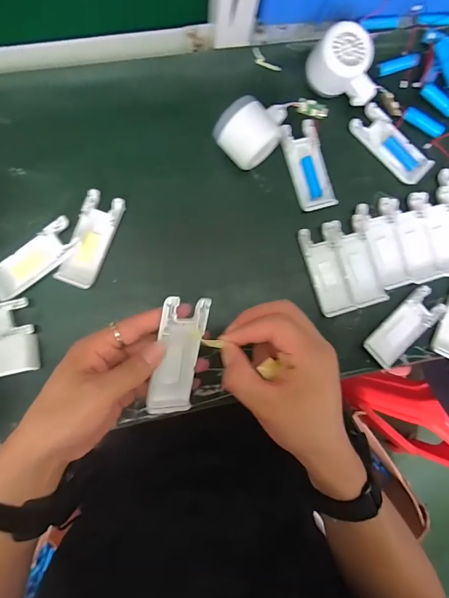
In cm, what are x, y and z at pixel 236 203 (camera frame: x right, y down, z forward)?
(1.4, -11.5, 42.5)

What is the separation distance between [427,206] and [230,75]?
0.926 ft

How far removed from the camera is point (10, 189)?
0.400 metres

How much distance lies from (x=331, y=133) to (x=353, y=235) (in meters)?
0.128

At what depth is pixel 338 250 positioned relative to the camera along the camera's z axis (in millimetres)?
421

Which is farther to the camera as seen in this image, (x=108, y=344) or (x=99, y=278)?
(x=99, y=278)

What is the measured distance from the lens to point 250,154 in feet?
1.263

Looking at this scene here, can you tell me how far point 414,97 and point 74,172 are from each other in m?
0.432

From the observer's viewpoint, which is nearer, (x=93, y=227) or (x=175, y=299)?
(x=175, y=299)

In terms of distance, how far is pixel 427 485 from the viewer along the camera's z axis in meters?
1.304

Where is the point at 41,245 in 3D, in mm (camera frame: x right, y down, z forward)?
(-198, -58, 385)

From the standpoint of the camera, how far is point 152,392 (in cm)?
30.7

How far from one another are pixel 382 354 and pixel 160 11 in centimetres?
98.9

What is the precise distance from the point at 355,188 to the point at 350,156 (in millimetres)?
43

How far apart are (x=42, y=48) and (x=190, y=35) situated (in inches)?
6.71

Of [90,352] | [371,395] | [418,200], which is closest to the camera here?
[90,352]

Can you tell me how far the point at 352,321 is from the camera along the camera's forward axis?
0.420 meters

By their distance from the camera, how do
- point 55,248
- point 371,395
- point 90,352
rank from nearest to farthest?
point 90,352 → point 55,248 → point 371,395

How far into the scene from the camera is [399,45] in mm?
441

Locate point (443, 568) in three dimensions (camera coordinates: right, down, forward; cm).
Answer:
(78.4, 96.7, 127.4)

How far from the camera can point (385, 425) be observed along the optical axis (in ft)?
3.639

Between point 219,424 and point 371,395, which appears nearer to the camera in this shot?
point 219,424

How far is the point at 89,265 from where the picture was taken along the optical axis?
1.274 ft
